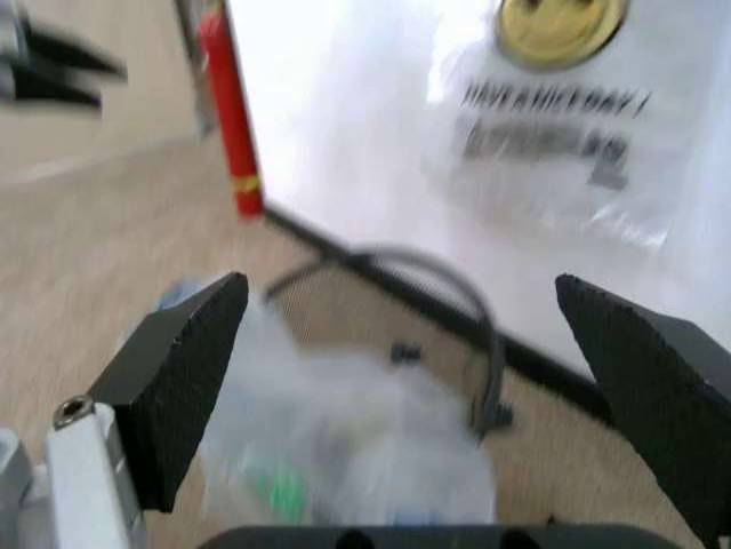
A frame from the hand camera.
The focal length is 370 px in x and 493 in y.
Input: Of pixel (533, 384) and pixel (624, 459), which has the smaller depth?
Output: Pixel (624, 459) sits closer.
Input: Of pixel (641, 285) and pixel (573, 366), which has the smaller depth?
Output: Pixel (641, 285) sits closer.
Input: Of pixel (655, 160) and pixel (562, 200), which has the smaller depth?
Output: Pixel (655, 160) sits closer.
